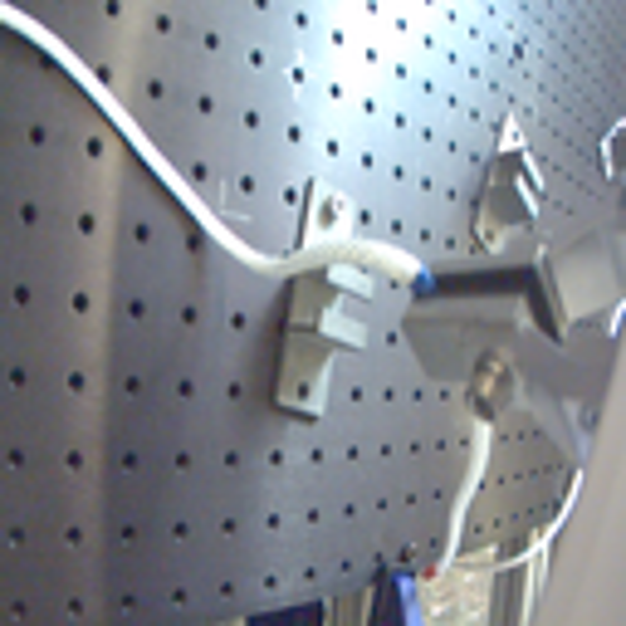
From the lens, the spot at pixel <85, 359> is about 7.7 inches away.
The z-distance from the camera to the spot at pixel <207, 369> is 8.9 inches.
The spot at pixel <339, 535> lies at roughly 10.7 inches from the camera.
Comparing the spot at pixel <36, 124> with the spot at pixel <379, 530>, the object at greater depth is the spot at pixel <379, 530>.
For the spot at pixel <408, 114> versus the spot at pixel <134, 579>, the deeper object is the spot at pixel <408, 114>.
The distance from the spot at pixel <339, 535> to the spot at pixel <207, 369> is 4.1 inches.
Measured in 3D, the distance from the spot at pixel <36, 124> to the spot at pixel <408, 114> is 8.3 inches.
